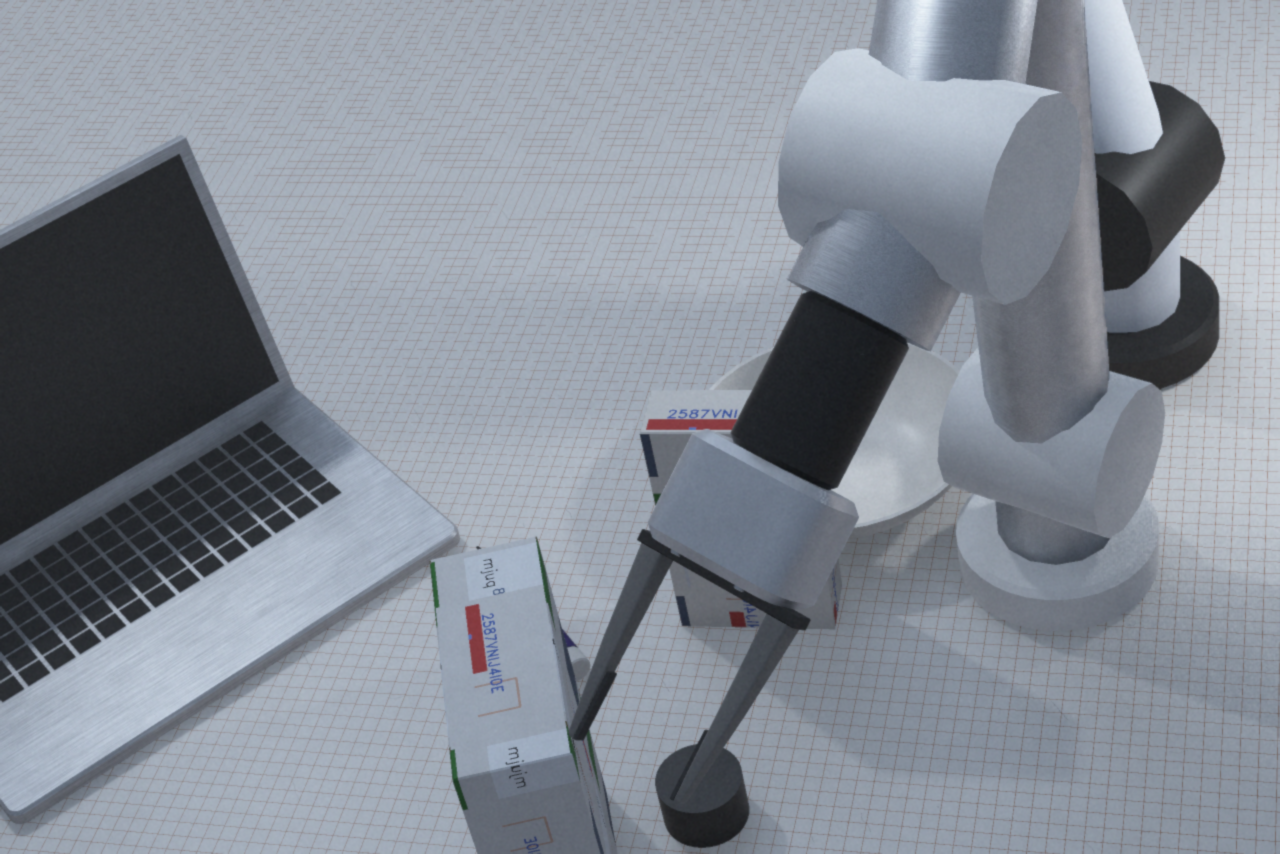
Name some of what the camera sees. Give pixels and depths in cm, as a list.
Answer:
- box [514, 707]: 106.0 cm

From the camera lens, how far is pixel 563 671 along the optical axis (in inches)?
43.90

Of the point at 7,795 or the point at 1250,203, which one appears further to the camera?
the point at 1250,203

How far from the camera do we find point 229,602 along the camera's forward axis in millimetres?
1445

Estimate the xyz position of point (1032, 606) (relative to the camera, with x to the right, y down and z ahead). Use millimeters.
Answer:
(235, 107, 1309)

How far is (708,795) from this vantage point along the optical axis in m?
1.231

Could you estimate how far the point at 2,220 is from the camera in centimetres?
186.5

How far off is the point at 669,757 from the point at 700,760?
0.293 meters

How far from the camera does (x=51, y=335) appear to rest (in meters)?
1.490

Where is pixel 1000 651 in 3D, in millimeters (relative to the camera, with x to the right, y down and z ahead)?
(217, 135, 1318)

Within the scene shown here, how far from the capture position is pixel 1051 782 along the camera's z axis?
1.239 m

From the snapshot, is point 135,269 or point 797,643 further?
point 135,269

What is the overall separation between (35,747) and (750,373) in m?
0.526

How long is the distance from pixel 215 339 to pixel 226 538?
15.6cm

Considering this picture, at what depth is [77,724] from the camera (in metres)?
1.383

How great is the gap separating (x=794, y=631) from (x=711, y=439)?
0.303 ft

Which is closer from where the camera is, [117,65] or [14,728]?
[14,728]

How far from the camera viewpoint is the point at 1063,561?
131.4 centimetres
